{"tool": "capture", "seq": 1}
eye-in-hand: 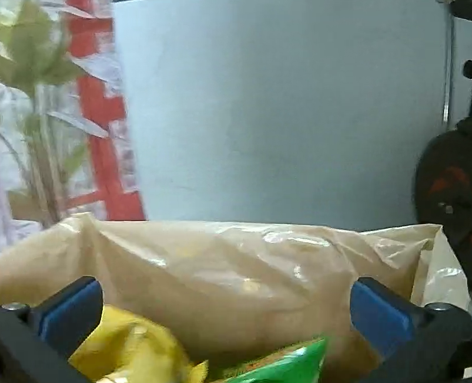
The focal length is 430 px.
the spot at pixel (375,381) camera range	64 mm.
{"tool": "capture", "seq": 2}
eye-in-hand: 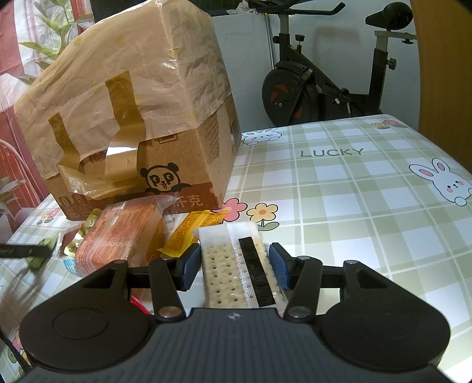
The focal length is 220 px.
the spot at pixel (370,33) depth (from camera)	743 mm.
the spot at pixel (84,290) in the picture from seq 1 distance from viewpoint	114 mm.
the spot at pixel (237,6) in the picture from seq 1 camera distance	1114 mm.
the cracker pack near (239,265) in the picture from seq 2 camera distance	125 mm.
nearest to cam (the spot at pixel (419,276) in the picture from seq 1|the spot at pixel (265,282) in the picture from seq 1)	The spot at pixel (419,276) in the picture from seq 1.
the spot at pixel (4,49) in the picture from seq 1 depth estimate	577 mm.
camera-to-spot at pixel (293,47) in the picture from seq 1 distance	1198 mm.
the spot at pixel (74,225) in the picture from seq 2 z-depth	287 mm.
